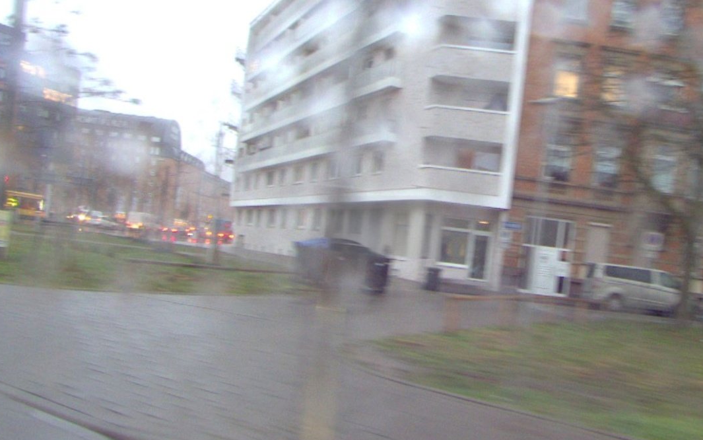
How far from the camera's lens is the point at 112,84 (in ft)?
52.3

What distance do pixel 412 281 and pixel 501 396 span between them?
25.4 m

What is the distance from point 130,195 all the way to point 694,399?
48338 millimetres

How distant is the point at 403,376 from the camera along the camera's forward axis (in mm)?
7505

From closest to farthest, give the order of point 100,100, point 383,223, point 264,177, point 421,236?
1. point 100,100
2. point 421,236
3. point 383,223
4. point 264,177

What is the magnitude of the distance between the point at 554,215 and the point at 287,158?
24.6 metres

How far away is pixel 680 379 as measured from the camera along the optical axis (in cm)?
890

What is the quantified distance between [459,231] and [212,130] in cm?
1370

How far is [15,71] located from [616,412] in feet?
55.5

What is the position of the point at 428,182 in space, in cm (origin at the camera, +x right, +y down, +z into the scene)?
(371, -168, 3091)

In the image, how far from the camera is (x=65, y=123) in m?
15.9

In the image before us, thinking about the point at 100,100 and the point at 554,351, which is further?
the point at 100,100

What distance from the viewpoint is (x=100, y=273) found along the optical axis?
55.3ft

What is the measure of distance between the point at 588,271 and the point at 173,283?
2016 cm

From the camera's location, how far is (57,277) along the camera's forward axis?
14.7m

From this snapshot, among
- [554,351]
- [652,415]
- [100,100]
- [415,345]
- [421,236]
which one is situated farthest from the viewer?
[421,236]

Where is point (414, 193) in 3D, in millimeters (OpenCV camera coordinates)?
(3150, -1226, 31866)

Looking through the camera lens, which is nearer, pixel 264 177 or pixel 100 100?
pixel 100 100

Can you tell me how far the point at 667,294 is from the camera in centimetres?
2583

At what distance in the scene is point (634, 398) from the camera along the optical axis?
24.3 ft

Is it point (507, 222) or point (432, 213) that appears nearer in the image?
point (507, 222)

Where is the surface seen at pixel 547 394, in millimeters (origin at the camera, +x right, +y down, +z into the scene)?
(2265, 1939, 7169)

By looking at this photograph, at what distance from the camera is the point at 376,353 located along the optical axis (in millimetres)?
8793
